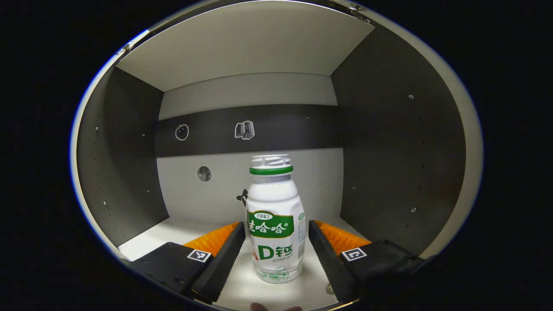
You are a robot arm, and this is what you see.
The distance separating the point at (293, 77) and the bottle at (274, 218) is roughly 36.2 cm.
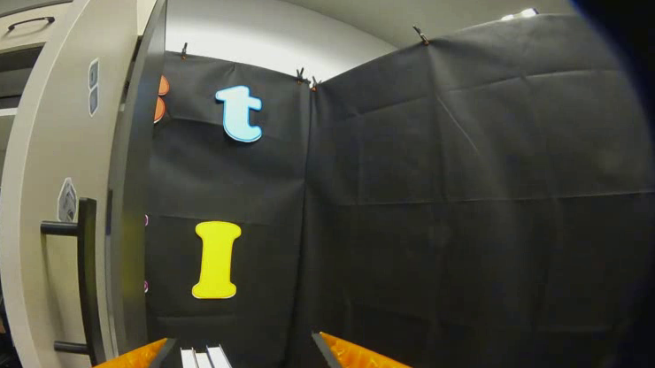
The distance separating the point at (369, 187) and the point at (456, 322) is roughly 56.0 cm.
